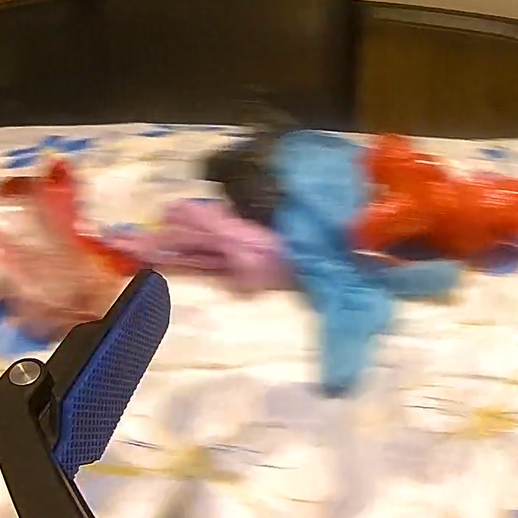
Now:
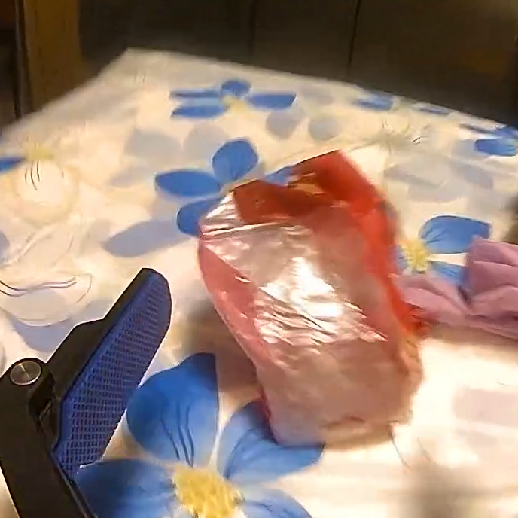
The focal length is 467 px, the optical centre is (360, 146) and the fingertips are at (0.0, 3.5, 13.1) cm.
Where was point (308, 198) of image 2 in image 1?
[36, 182]
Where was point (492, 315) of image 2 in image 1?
[176, 249]
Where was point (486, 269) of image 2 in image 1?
[169, 217]
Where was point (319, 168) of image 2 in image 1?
[51, 164]
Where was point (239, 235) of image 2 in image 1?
[1, 214]
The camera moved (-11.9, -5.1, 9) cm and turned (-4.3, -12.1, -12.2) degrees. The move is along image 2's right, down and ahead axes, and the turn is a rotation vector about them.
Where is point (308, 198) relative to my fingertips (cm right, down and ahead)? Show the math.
Same point in image 1: (36, 182)
Lens distortion: too large to triangulate
Depth by eye: about 15.8 cm
Right of the camera = (x - centre x) * depth / focal length = (308 - 360) * 15.8 / 467 = -1.8 cm
Down from the camera = (y - centre y) * depth / focal length = (198 - 146) * 15.8 / 467 = 1.8 cm
Offset = (right, down, depth) - fingertips = (-1.8, 1.8, 15.8) - (0.0, 3.5, 13.1) = (-1.8, -1.7, 2.7) cm
Would the fingertips close on that exact spot? no
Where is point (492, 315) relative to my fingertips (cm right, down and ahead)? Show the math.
Same point in image 1: (176, 249)
Lens distortion: too large to triangulate
Depth by eye: about 18.7 cm
Right of the camera: about 5.7 cm
Down from the camera: about 7.3 cm
Offset = (right, down, depth) - fingertips = (5.7, 7.3, 18.7) - (0.0, 3.5, 13.1) = (5.7, 3.8, 5.6) cm
Would the fingertips close on that exact spot? no
